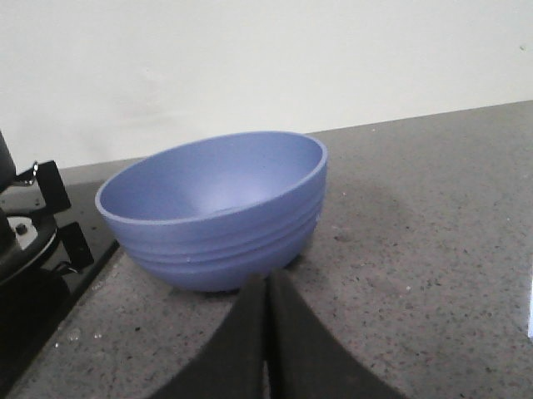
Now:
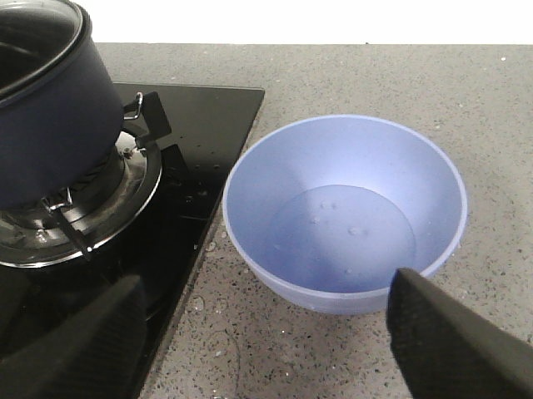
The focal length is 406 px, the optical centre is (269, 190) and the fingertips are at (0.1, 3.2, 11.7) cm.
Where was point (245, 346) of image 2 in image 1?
[124, 358]
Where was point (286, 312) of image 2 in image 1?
[177, 318]
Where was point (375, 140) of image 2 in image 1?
[255, 152]
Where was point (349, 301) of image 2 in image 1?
[216, 222]
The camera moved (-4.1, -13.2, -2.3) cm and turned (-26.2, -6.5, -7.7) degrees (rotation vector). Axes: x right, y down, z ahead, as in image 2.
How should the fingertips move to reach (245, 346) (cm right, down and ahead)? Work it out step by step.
Same point in image 1: (124, 358)
Lens distortion: small
Without the rotation = (124, 358) rotated by (26.2, 6.5, 7.7) degrees = (175, 146)
Parallax in y = 146 − 346 = -200 px
Pixels from centre = 146 − 190 = -44 px
Depth = (focal length × move down − pixels from centre × move ahead) / parallax = (406 × (-13.2) − (-44) × (-2.3)) / (-200) = (-5359.2 − 101.2) / (-200) = -5460.4 / (-200) = 27.3 cm
Right of the camera = (x − centre x) × depth / focal length = (245 − 269) × 27.3 / 406 = -1.6 cm
Down from the camera = (y − centre y) × depth / focal length = (346 − 190) × 27.3 / 406 = 10.5 cm
Offset = (right, down, depth) − fingertips = (-1.6, 10.5, 27.3) − (0.1, 3.2, 11.7) = (-1.7, 7.3, 15.6) cm
Between the fingers? no
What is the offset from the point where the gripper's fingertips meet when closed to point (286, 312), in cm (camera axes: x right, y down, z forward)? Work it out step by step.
Same point in image 1: (177, 318)
Lens distortion: small
Without the rotation = (177, 318) rotated by (26.2, 6.5, 7.7) degrees = (224, 118)
Parallax in y = 118 − 312 = -194 px
Pixels from centre = 118 − 190 = -72 px
Depth = (focal length × move down − pixels from centre × move ahead) / parallax = (406 × (-13.2) − (-72) × (-2.3)) / (-194) = (-5359.2 − 165.6) / (-194) = -5524.8 / (-194) = 28.5 cm
Right of the camera = (x − centre x) × depth / focal length = (286 − 269) × 28.5 / 406 = 1.2 cm
Down from the camera = (y − centre y) × depth / focal length = (312 − 190) × 28.5 / 406 = 8.6 cm
Offset = (right, down, depth) − fingertips = (1.2, 8.6, 28.5) − (0.1, 3.2, 11.7) = (1.1, 5.4, 16.8) cm
Between the fingers? no
